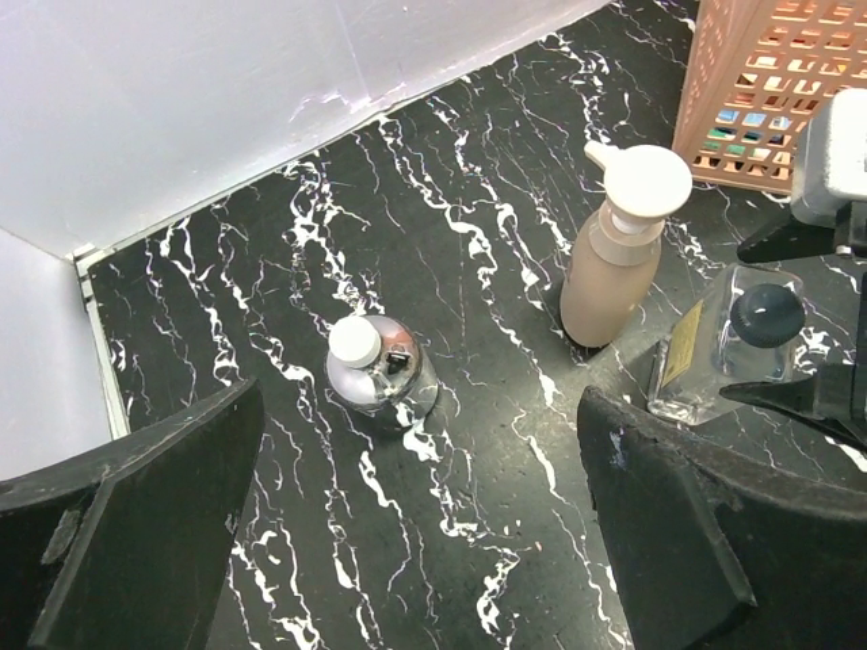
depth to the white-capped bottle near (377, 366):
0.364 m
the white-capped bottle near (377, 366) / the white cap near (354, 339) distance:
0.033 m
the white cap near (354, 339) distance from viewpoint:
0.341 m
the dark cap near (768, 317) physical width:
0.037 m
